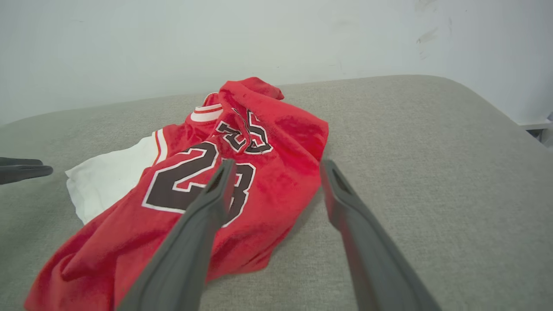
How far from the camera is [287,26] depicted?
0.500 m

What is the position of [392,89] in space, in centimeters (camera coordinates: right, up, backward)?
(20.4, 11.3, -36.4)

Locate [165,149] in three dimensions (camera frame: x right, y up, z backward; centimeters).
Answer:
(-14.6, 0.6, -27.8)

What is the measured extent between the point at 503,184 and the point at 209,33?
1.965 ft

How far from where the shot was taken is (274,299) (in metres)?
0.159

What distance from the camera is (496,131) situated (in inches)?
10.35

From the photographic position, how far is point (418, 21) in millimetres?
480

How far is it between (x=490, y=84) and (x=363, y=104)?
21.70 inches

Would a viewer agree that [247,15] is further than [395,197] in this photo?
Yes

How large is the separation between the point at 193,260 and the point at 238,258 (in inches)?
4.29

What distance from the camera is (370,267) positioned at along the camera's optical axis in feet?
0.198

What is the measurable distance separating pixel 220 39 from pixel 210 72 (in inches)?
3.67

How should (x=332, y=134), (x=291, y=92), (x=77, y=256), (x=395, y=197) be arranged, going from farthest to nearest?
(x=291, y=92) → (x=332, y=134) → (x=395, y=197) → (x=77, y=256)

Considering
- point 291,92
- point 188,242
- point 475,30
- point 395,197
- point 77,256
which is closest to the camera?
point 188,242

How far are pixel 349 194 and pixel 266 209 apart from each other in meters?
0.096

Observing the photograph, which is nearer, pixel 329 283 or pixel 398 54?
pixel 329 283

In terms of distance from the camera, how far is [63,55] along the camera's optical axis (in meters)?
0.552

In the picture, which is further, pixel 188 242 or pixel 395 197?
pixel 395 197

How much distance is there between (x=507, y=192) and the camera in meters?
0.197

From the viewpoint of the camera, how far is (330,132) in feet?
0.923

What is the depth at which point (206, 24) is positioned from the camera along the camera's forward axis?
0.500 metres

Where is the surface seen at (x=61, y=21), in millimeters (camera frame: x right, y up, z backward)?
(-542, 335, -495)

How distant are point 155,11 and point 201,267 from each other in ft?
2.018
